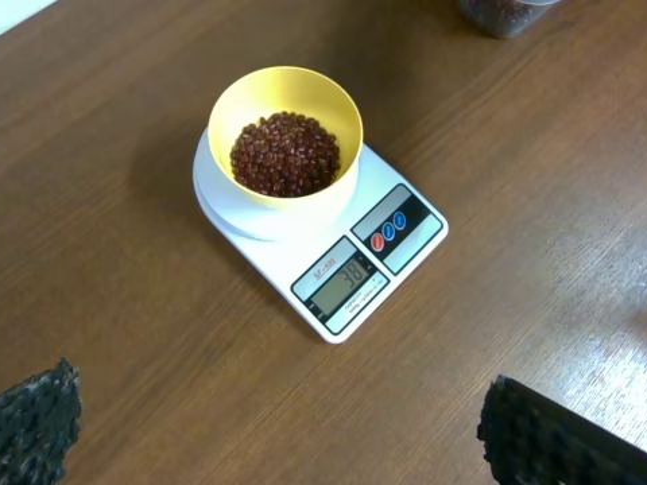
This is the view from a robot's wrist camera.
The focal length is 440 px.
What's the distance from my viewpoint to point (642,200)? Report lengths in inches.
17.5 in.
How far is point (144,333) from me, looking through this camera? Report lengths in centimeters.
36.0 cm.
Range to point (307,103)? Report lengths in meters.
0.382 m.
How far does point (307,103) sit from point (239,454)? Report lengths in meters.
0.296 m.
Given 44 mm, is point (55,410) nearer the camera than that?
No.
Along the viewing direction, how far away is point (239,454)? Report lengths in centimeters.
33.6 cm.
